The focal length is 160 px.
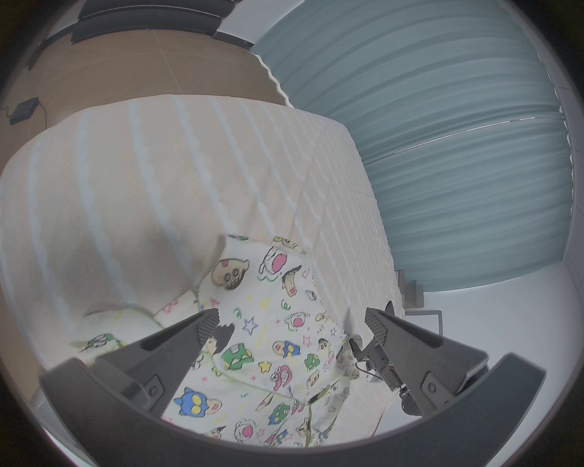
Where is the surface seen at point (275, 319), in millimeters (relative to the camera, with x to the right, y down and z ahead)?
(-27, 137, 234)

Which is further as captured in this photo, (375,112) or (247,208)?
(375,112)

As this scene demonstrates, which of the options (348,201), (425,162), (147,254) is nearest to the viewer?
(147,254)

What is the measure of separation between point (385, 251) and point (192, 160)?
1.199 m

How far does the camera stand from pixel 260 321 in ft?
0.704

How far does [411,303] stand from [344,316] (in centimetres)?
171.5

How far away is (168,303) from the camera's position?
0.139 metres

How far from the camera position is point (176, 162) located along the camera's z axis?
17.4 centimetres

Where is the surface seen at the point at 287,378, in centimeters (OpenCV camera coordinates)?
(-0.9, 26.2, 22.3)

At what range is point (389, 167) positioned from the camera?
44.09 inches

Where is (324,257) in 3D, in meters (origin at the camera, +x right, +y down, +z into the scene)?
(0.080, 0.060, 0.398)

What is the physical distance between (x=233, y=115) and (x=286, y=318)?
400mm

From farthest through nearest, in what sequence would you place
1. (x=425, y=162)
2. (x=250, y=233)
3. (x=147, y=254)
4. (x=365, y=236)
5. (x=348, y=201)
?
1. (x=425, y=162)
2. (x=365, y=236)
3. (x=348, y=201)
4. (x=250, y=233)
5. (x=147, y=254)

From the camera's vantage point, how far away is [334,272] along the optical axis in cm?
42.6

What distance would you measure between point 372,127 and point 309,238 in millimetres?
1251

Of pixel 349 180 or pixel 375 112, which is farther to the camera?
pixel 375 112

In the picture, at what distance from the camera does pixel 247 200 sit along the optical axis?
25.5 centimetres

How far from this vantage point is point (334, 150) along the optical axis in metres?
0.636

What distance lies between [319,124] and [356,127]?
775mm

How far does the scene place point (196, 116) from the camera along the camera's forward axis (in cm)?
20.1

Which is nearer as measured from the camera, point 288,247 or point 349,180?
point 288,247

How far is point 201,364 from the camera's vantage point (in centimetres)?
14.0

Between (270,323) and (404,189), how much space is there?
4.738 ft
